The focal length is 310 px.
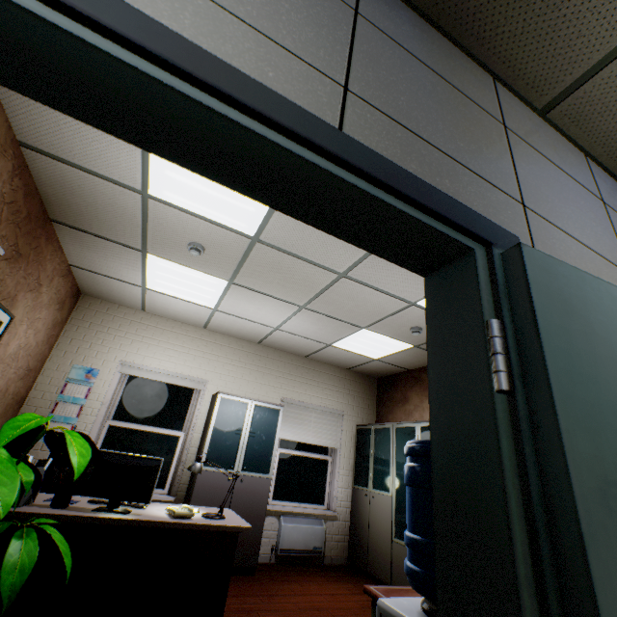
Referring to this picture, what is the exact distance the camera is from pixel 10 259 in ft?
8.97

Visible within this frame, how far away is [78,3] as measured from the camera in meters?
0.56

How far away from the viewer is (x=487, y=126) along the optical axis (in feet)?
4.30

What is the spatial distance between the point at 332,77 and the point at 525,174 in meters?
0.97

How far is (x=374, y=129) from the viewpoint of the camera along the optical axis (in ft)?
2.96

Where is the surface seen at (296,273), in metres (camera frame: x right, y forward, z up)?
(-0.13, 3.45, 0.39)

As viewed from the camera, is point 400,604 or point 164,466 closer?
point 400,604

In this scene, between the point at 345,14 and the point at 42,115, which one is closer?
the point at 345,14

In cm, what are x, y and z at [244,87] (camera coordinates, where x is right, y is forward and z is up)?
(-14, 68, 49)

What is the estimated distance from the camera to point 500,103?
150 centimetres

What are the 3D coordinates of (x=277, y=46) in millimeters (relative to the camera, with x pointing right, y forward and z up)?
(-84, 828, 703)

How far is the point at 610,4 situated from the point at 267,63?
159cm

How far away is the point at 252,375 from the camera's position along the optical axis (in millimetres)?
5578

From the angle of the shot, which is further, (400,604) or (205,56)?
(400,604)

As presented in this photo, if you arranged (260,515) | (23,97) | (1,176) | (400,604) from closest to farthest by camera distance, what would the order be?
(400,604) < (23,97) < (1,176) < (260,515)

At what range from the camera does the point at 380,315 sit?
4094 millimetres

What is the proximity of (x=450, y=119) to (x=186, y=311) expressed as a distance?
4530 millimetres

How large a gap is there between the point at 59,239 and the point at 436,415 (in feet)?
14.0

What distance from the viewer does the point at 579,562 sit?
0.55 meters

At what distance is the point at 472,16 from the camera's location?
54.1 inches

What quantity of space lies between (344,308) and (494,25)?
2.99m

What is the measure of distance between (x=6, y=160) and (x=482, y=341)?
3287 millimetres

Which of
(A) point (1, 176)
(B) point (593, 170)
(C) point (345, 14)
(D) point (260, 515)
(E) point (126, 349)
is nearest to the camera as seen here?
(C) point (345, 14)
